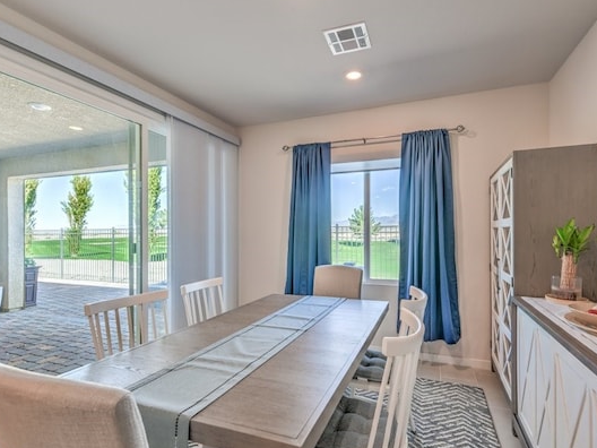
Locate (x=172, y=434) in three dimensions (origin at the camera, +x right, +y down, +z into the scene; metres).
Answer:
(-0.36, 0.61, 0.94)

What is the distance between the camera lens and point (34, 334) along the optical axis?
2.24 m

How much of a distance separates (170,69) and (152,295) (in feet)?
5.96

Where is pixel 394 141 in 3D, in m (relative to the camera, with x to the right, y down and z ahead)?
(0.98, -0.83, 3.24)

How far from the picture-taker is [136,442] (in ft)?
2.22

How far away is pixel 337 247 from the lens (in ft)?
12.0

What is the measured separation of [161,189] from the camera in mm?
3091

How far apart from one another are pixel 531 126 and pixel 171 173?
3.29m

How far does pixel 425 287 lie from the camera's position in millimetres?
2926

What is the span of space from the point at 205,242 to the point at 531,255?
9.44ft

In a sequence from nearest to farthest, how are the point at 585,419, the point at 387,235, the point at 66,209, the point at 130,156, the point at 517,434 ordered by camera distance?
the point at 585,419, the point at 517,434, the point at 66,209, the point at 130,156, the point at 387,235

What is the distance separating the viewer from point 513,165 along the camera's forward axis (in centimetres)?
194

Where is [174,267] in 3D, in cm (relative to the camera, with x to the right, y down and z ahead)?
(-115, 41, 306)

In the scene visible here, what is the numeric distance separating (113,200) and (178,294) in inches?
39.4

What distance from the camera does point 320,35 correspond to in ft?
7.05

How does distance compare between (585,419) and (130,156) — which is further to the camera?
(130,156)

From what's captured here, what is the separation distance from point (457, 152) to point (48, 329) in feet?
11.9

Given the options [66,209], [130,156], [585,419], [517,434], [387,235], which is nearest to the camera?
[585,419]

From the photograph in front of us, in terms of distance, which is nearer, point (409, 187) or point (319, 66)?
point (319, 66)

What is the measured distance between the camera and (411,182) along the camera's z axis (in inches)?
121

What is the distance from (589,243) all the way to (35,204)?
347 centimetres

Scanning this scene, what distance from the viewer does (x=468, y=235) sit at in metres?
2.96

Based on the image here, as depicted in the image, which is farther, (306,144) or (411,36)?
(306,144)
